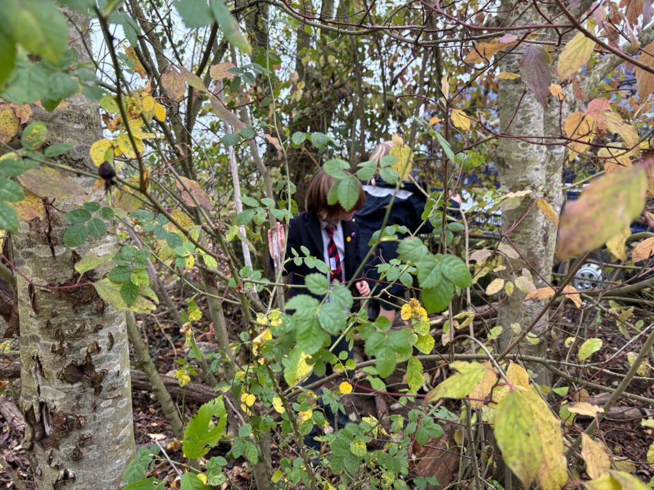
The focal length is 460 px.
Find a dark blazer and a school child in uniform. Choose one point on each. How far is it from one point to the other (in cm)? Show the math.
Dark blazer: pixel (315, 245), depth ~ 189.7 cm
School child in uniform: pixel (327, 247), depth ~ 194.8 cm
Offset in the image plane ~ 5.2 cm
Depth offset = 194.8 - 189.7 = 5.1 cm
Total distance = sqrt(offset in the image plane**2 + depth offset**2) = sqrt(5.2**2 + 5.1**2) = 7.3 cm
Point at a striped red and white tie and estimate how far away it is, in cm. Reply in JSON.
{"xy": [333, 256], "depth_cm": 196.4}
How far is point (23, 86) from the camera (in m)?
0.655
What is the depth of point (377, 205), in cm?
241.4
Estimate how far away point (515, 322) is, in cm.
170.9
